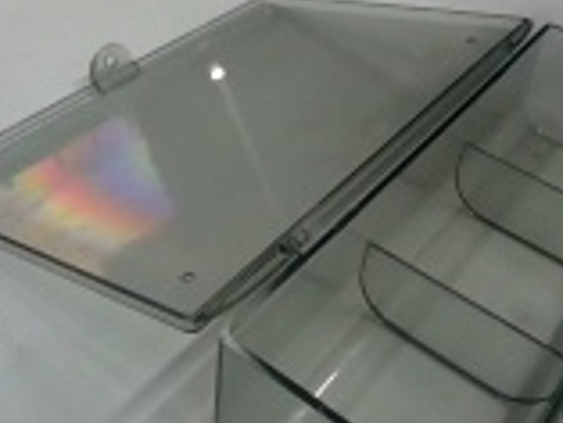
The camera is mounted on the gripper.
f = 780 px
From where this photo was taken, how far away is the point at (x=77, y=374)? ~20.1 cm
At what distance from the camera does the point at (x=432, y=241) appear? ~25.0 cm
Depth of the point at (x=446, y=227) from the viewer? ~25.5 cm
